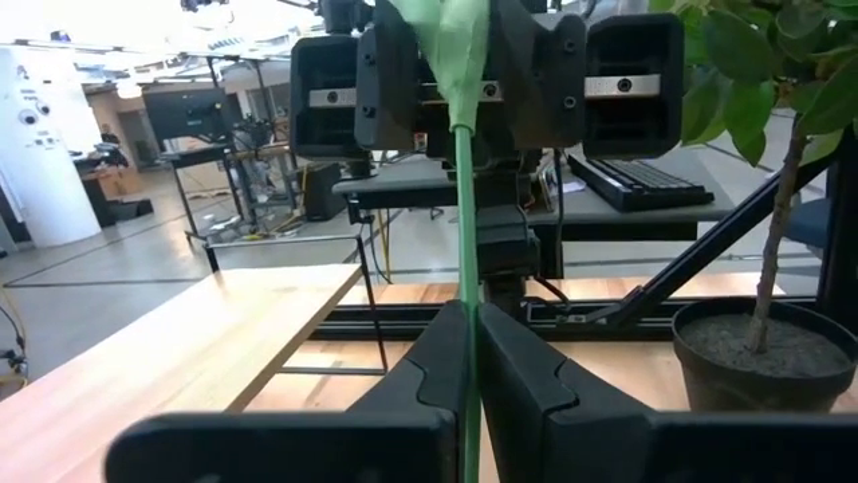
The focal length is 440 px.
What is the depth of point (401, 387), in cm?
6.5
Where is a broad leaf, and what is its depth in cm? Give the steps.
Location: (733, 40)
Edge pixels: (701, 23), (770, 74)
Apparent size = sqrt((770 - 701)^2 + (74 - 23)^2) = 86 px
True size: about 4.6 cm
Distance from the camera = focal length * true size / apparent size = 440 * 4.6 / 86 = 23.5 cm
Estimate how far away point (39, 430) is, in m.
0.279
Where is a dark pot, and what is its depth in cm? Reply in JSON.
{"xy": [725, 388], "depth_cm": 32.2}
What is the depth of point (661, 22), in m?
0.187
